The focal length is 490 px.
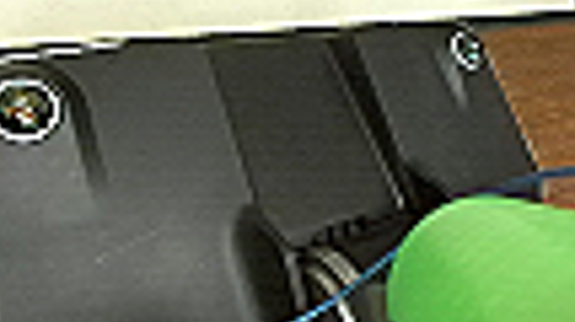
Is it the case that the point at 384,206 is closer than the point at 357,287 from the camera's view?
No

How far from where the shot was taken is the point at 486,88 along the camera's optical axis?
0.666 metres

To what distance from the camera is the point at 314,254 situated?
0.419 metres

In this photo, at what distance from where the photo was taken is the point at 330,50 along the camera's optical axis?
0.627 meters

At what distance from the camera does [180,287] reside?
0.431 meters

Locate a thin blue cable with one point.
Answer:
[314, 308]

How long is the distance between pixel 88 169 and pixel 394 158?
32.6 centimetres

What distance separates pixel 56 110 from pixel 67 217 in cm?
9.2

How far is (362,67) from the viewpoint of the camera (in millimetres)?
589

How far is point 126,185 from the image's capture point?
0.444 meters

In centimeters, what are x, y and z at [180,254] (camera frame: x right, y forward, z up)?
(-9.3, 43.9, -8.2)

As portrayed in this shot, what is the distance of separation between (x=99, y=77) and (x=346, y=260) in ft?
0.916

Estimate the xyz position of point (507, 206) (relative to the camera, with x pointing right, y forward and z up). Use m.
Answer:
(0.072, 0.155, -0.015)

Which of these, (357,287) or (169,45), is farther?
(169,45)

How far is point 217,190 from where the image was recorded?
46.6 cm

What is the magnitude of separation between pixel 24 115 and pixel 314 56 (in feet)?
1.096

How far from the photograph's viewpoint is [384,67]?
599 mm
